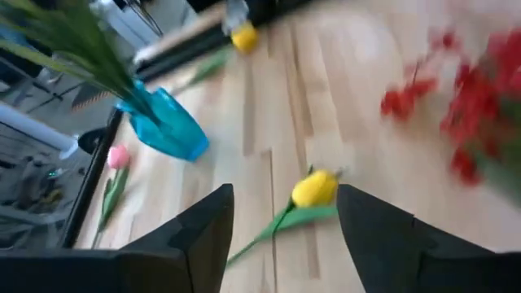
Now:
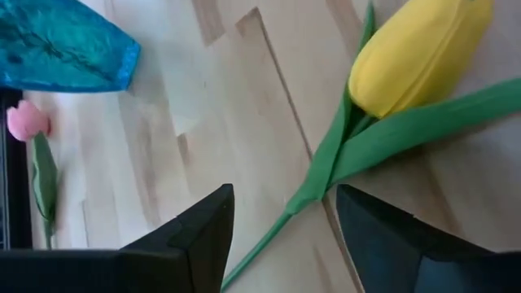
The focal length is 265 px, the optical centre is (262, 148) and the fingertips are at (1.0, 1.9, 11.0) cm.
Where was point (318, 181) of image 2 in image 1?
[271, 227]
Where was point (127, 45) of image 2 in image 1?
[202, 139]
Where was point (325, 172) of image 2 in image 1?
[275, 224]
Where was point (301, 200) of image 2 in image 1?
[261, 235]
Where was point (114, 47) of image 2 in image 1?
[196, 138]
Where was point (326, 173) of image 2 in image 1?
[275, 225]
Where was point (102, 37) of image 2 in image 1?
[192, 130]
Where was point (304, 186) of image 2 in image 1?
[265, 229]
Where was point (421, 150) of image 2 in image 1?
[313, 225]
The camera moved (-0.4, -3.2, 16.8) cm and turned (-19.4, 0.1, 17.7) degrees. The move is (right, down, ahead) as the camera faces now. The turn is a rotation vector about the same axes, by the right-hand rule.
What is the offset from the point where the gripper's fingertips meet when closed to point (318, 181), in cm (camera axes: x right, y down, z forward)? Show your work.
In image 1: (271, 227)
Lens distortion: small
Corrected for the turn = (271, 227) rotated by (19.4, -0.1, -17.7) degrees = (279, 130)
Parallax in y = 130 - 181 = -51 px
Pixels from centre = 130 - 148 = -18 px
Depth = (focal length * move down - pixels from centre * move ahead) / parallax = (265 * (-3.2) - (-18) * 16.8) / (-51) = (-848 - (-302.4)) / (-51) = -545.6 / (-51) = 10.7 cm
Right of the camera = (x - centre x) * depth / focal length = (318 - 262) * 10.7 / 265 = 2.3 cm
Down from the camera = (y - centre y) * depth / focal length = (181 - 148) * 10.7 / 265 = 1.3 cm
Offset = (right, down, depth) - fingertips = (2.3, 1.3, 10.7) - (1.0, 1.9, 11.0) = (1.3, -0.6, -0.3) cm
If I closed now, would that point be between the fingertips? yes
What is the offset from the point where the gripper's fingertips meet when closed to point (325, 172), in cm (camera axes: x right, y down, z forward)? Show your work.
In image 1: (275, 224)
Lens distortion: small
Corrected for the turn = (275, 224) rotated by (19.4, -0.1, -17.7) degrees = (282, 126)
Parallax in y = 126 - 172 = -46 px
Pixels from centre = 126 - 148 = -22 px
Depth = (focal length * move down - pixels from centre * move ahead) / parallax = (265 * (-3.2) - (-22) * 16.8) / (-46) = (-848 - (-369.6)) / (-46) = -478.4 / (-46) = 10.4 cm
Right of the camera = (x - centre x) * depth / focal length = (325 - 262) * 10.4 / 265 = 2.5 cm
Down from the camera = (y - centre y) * depth / focal length = (172 - 148) * 10.4 / 265 = 0.9 cm
Offset = (right, down, depth) - fingertips = (2.5, 0.9, 10.4) - (1.0, 1.9, 11.0) = (1.5, -1.0, -0.6) cm
If I closed now, would that point be between the fingertips? maybe
